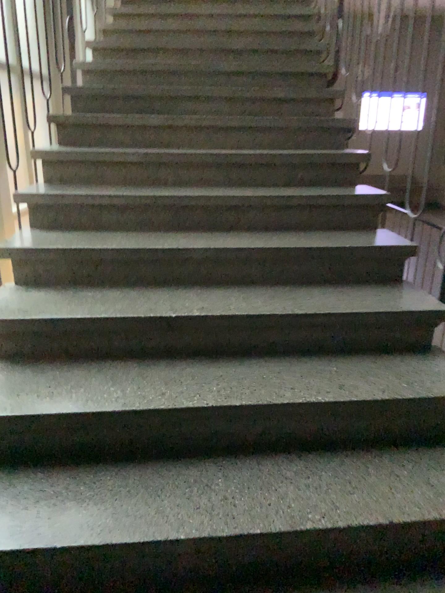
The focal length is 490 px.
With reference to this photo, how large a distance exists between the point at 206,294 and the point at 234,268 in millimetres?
187

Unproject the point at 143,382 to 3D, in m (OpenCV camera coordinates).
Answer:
(-0.24, 0.28, 1.52)

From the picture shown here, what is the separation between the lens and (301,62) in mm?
3320

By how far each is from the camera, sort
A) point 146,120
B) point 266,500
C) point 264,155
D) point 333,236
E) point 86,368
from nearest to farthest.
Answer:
point 266,500 → point 86,368 → point 333,236 → point 264,155 → point 146,120

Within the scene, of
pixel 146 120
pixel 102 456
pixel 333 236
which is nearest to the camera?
pixel 102 456

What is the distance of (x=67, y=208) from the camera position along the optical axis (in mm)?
2125

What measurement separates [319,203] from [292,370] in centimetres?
89

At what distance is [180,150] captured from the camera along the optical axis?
8.16 feet

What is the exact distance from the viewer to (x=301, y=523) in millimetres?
1194

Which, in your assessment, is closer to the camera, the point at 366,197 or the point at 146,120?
the point at 366,197

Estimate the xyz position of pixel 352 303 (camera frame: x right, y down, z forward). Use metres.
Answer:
(0.46, 0.05, 1.75)

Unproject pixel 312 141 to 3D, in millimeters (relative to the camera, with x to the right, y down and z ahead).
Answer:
(489, -797, 2643)

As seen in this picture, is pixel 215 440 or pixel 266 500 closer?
pixel 266 500

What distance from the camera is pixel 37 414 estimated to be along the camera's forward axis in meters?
1.38

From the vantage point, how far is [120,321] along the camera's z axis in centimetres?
165

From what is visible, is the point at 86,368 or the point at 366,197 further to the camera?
the point at 366,197

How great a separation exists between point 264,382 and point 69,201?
1184 millimetres

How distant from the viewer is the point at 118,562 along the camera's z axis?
1.19 m

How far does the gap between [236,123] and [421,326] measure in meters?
1.63

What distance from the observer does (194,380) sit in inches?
60.5

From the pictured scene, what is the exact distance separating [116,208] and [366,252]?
3.49 feet

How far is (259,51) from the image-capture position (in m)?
3.45

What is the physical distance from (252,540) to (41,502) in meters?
0.54
